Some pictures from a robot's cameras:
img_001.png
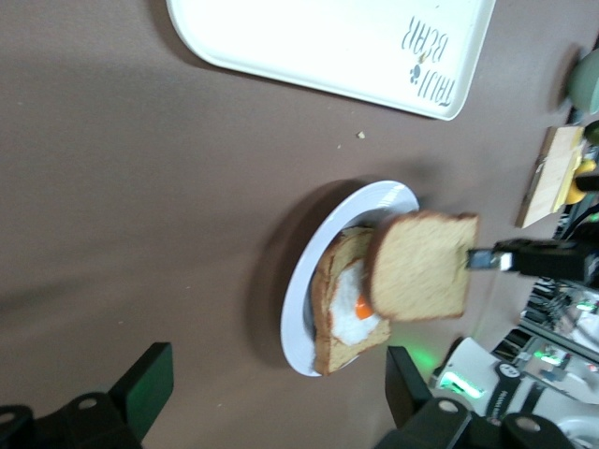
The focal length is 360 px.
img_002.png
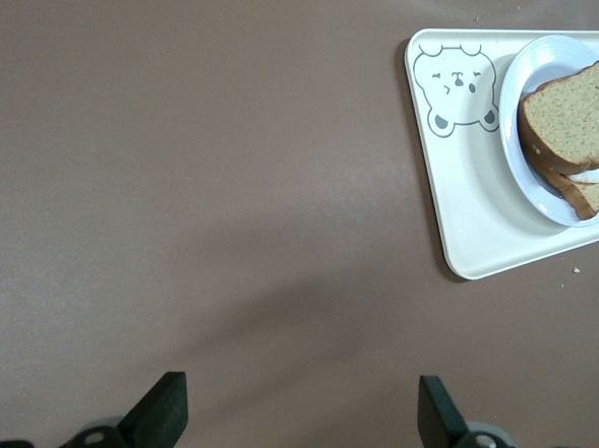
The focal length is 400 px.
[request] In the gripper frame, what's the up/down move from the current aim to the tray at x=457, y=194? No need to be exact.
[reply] 4 inches up
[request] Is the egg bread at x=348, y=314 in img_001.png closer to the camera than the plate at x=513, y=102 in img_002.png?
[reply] yes
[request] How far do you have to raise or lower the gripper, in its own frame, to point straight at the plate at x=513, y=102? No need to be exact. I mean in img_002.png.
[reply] 8 inches up
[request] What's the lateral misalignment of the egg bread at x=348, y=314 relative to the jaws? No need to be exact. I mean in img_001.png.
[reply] 2 inches right
